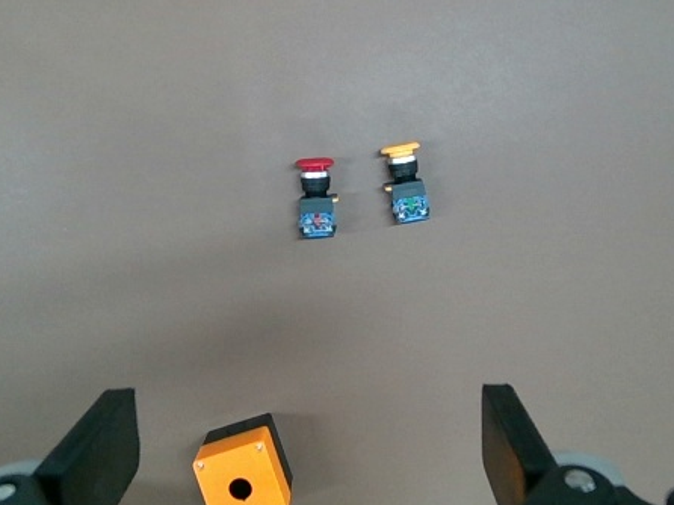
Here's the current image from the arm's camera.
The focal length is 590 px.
How should I move, left or right, to get my gripper in line with the red cap near (309, 165)? Answer in a sentence.
Relative to the gripper, the red cap near (309, 165) is on the left.
Distance the end effector must still advance to draw level with the red cap near (309, 165), in cm? Answer in a sentence.
The red cap near (309, 165) lies ahead of the gripper tips, along the gripper axis, by 42.0 cm.
